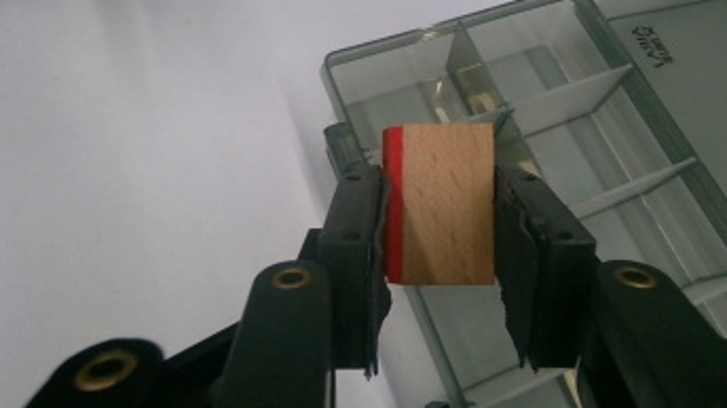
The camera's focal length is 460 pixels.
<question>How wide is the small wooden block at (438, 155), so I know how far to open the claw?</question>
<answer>The small wooden block at (438, 155): about 19 mm.</answer>
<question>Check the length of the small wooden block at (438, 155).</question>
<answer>Looks like 30 mm.</answer>
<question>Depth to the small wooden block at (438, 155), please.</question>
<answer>About 86 mm.</answer>
